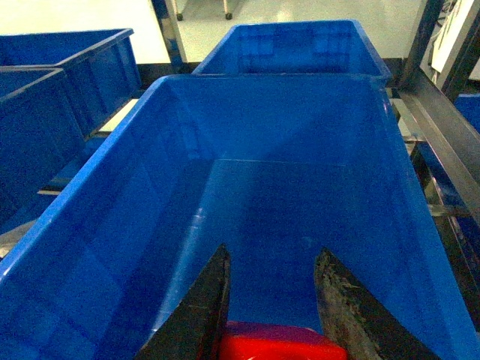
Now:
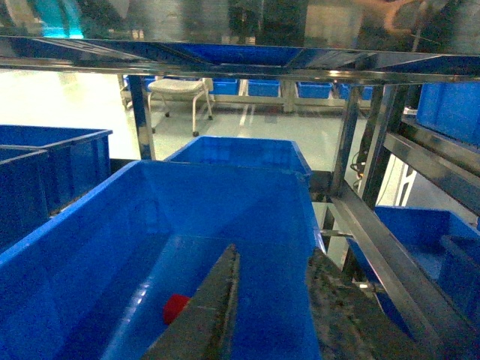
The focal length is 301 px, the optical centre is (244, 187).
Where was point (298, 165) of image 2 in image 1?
[365, 57]
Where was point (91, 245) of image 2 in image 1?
[128, 193]
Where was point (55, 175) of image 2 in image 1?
[81, 95]
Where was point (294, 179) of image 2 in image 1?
[367, 87]
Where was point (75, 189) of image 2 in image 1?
[106, 104]
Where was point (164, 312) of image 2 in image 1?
hidden
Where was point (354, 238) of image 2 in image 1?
[428, 145]
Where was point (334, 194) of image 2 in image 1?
[404, 88]
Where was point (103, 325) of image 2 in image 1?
[157, 271]
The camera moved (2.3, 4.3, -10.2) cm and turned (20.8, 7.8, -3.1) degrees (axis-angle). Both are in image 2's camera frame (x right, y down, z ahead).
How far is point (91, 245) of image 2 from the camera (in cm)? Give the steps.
Match in image 1: (128, 193)
Lens distortion: small
Corrected for the turn = (128, 193) rotated by (-20.8, -7.8, 3.1) degrees = (63, 304)
Disparity in y = 304 − 245 = 59 px
Pixels from centre = 304 − 187 = 117 px
Depth = (focal length × move down − pixels from centre × move ahead) / disparity = (301 × 4.3 − 117 × (-10.2)) / 59 = (1294.3 − (-1193.4)) / 59 = 2487.7 / 59 = 42.2 cm
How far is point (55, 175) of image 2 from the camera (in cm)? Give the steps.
Match in image 1: (81, 95)
Lens distortion: small
Corrected for the turn = (81, 95) rotated by (-20.8, -7.8, 3.1) degrees = (36, 194)
Disparity in x = 36 − 55 = -19 px
Pixels from centre = 36 − 244 = -208 px
Depth = (focal length × move right − pixels from centre × move ahead) / disparity = (301 × 2.3 − (-208) × (-10.2)) / (-19) = (692.3 − 2121.6) / (-19) = -1429.3 / (-19) = 75.2 cm
